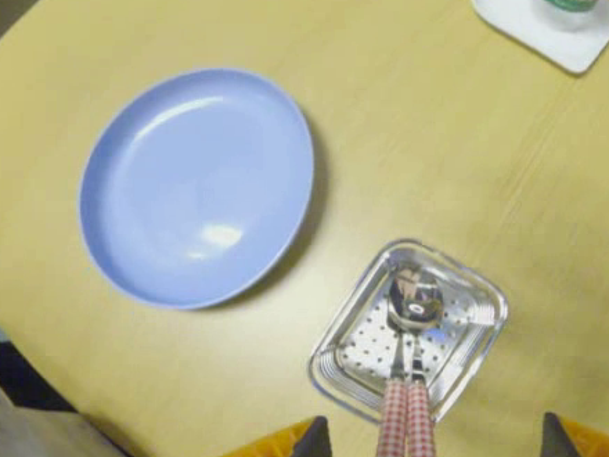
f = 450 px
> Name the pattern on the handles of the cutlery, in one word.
Checkered
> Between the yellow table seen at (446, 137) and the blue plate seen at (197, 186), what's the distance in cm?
20.8 centimeters
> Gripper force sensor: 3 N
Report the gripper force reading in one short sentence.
The gripper force sensor reads 3 N.
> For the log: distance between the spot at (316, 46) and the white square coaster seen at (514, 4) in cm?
19.9 centimeters
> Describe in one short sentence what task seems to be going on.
The gripper seems to be positioned to pick up cutlery from a metal tray.
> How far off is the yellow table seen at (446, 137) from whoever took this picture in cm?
34.4 centimeters
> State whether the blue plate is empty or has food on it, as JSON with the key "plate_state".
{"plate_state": "empty"}
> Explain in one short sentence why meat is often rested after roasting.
Resting lets the meat hold on to more of its juices when it is cut.
